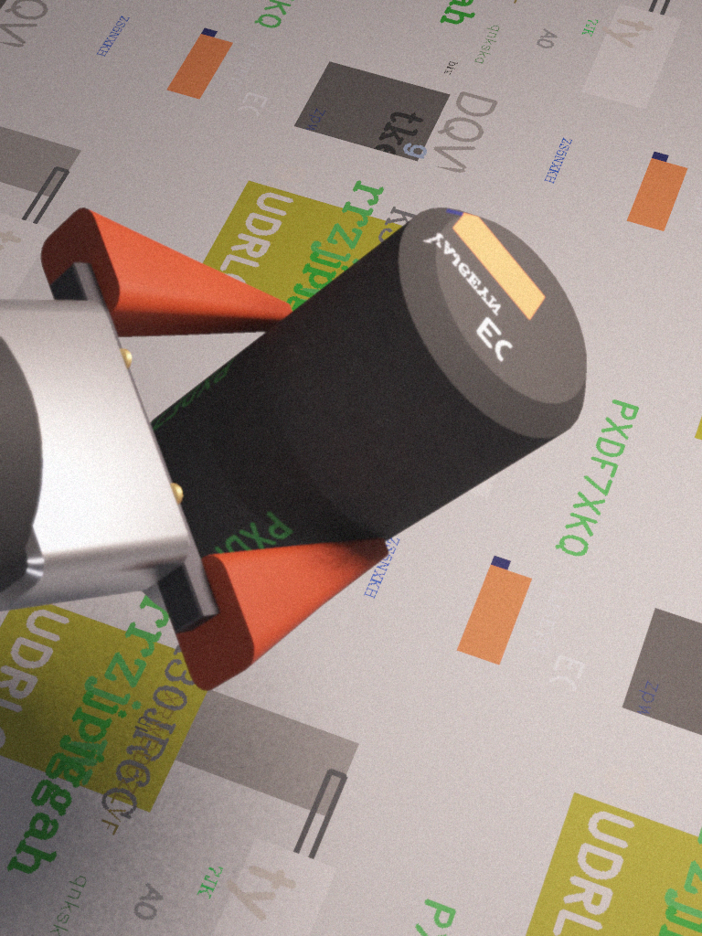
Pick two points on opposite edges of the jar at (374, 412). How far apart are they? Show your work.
Real size ≈ 6.1 cm
Edge pixels: (306, 300), (434, 510)
Apparent size = √((434 − 306)² + (510 − 300)²) = 246 px
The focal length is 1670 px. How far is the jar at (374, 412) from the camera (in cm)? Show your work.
Distance from the camera = focal length × real size / apparent size = 1670 × 6.1 / 246 = 41.4 cm
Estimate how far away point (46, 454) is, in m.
0.346
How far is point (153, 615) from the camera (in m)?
0.589
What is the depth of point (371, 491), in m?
0.401
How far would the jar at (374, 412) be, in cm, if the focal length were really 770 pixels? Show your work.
Distance from the camera = focal length × real size / apparent size = 770 × 6.1 / 246 = 19.1 cm
